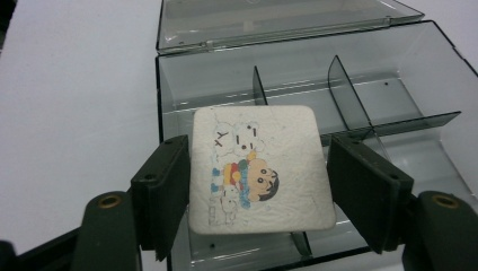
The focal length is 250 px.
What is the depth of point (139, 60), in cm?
20.3
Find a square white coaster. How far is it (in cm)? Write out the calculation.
Location: (259, 191)
Opposite edges: (192, 169), (325, 169)
Size in pixels = 325 - 192 = 133 px
True size ~ 5.1 cm
Depth = focal length * true size / size in pixels = 250 * 5.1 / 133 = 9.6 cm
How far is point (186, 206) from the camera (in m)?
0.087
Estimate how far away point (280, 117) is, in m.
0.103
